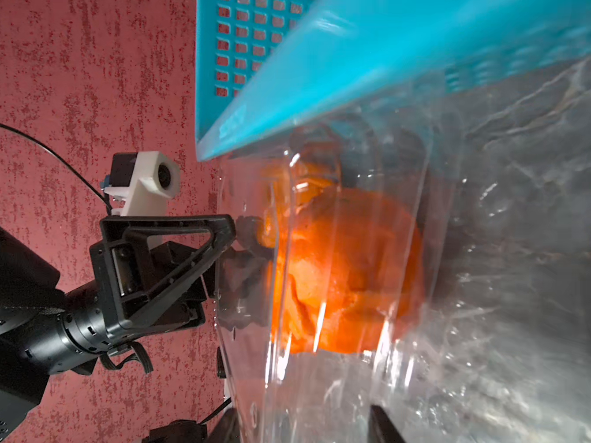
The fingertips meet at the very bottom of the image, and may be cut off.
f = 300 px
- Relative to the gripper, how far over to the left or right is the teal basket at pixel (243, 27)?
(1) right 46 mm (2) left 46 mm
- (2) left 46 mm
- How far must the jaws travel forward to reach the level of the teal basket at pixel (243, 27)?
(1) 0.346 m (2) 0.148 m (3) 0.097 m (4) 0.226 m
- (4) 0.226 m
